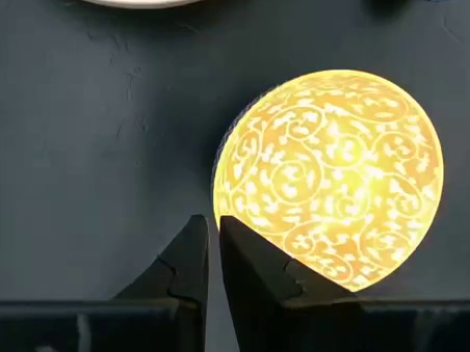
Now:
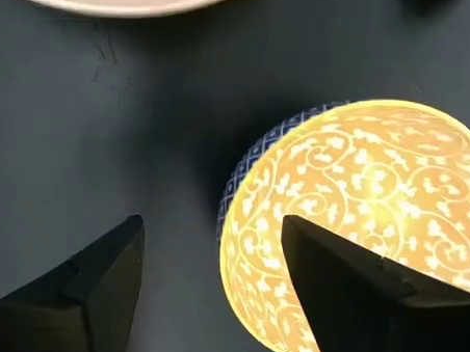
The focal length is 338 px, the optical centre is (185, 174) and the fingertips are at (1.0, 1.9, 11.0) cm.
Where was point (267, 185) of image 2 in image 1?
[254, 153]
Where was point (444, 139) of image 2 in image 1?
[393, 105]
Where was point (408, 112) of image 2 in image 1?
[360, 81]
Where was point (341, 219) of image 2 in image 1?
[318, 184]
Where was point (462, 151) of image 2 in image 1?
[406, 113]
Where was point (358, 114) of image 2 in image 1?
[325, 88]
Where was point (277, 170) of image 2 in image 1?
[262, 140]
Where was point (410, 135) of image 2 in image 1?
[369, 106]
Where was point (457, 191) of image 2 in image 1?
[407, 151]
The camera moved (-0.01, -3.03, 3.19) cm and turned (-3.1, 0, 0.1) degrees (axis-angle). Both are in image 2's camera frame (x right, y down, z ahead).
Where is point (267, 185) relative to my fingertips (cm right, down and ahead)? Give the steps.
Same point in image 1: (254, 153)
Lens distortion: small
Without the rotation = (254, 153) rotated by (3.1, 0, -0.1) degrees = (254, 134)
Disparity in y = 134 - 185 = -51 px
Pixels from centre = 134 - 174 = -40 px
Depth = (focal length × move down - pixels from centre × move ahead) / disparity = (338 × (-3.03) - (-40) × 3.19) / (-51) = (-1024.14 - (-127.6)) / (-51) = -896.54 / (-51) = 17.6 cm
Right of the camera = (x - centre x) × depth / focal length = (267 - 185) × 17.6 / 338 = 4.3 cm
Down from the camera = (y - centre y) × depth / focal length = (185 - 174) × 17.6 / 338 = 0.6 cm
From the fingertips = (right, down, depth) - fingertips = (4.3, 0.6, 17.6) - (1.0, 1.9, 11.0) = (3.3, -1.3, 6.6) cm
Would closing now pinch that exact spot? no
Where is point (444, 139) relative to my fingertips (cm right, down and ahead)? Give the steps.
Same point in image 1: (393, 105)
Lens distortion: small
Without the rotation = (393, 105) rotated by (3.1, 0, -0.1) degrees = (396, 85)
Disparity in y = 85 - 139 = -54 px
Pixels from centre = 85 - 174 = -89 px
Depth = (focal length × move down - pixels from centre × move ahead) / disparity = (338 × (-3.03) - (-89) × 3.19) / (-54) = (-1024.14 - (-283.91)) / (-54) = -740.23 / (-54) = 13.7 cm
Right of the camera ≈ 10.7 cm
Down from the camera ≈ -1.4 cm
From the fingertips = (right, down, depth) - fingertips = (10.7, -1.4, 13.7) - (1.0, 1.9, 11.0) = (9.7, -3.3, 2.7) cm
Would closing now pinch that exact spot? no
